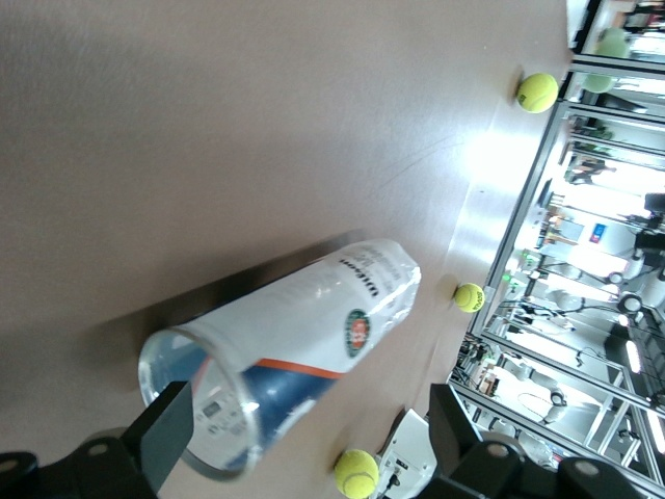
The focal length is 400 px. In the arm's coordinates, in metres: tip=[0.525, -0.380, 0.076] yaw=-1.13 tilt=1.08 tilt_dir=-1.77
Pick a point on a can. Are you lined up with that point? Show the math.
Can: pixel (262, 356)
Spot straight below the gripper: (245, 367)
Offset right in the image ≈ 0.012 m
Offset up in the image ≈ -0.003 m
Image right, in the arm's axes = (cos(yaw), sin(yaw)) = (cos(-1.13), sin(-1.13)) = (0.427, -0.904)
Image up, in the arm's axes = (-sin(yaw), cos(yaw)) = (0.904, 0.427)
Move = offset right * image right + offset up * image up = 0.012 * (0.427, -0.904) + (-0.003) * (0.904, 0.427) = (0.002, -0.012) m
New position = tip + move = (0.525, -0.380) + (0.002, -0.012) = (0.527, -0.392) m
Distance to move = sqrt(0.002^2 + (-0.012)^2) = 0.012 m
Lined up (within 0.02 m)? 0.012 < 0.02, so yes
